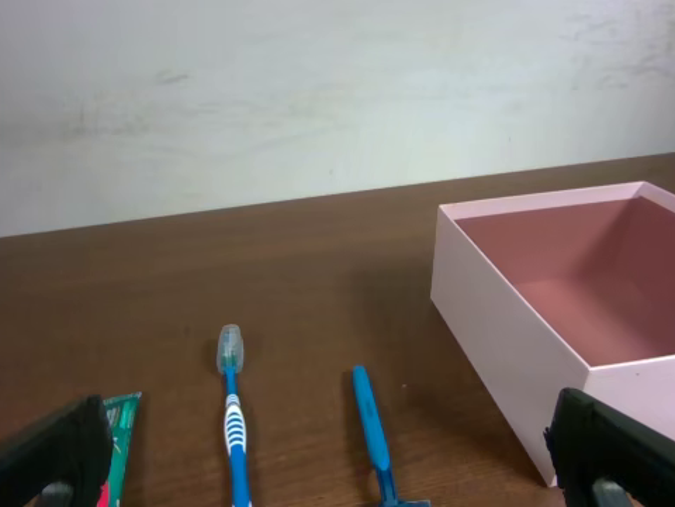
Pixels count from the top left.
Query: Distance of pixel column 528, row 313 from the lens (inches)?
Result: 10.1
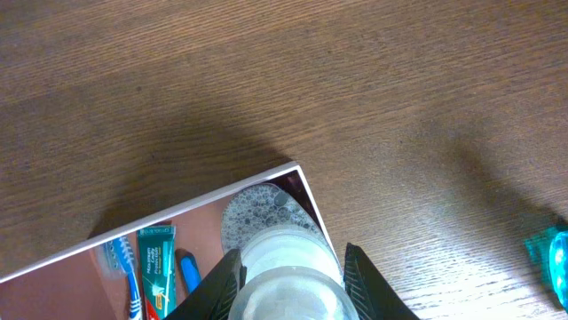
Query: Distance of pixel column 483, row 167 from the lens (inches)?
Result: 9.3
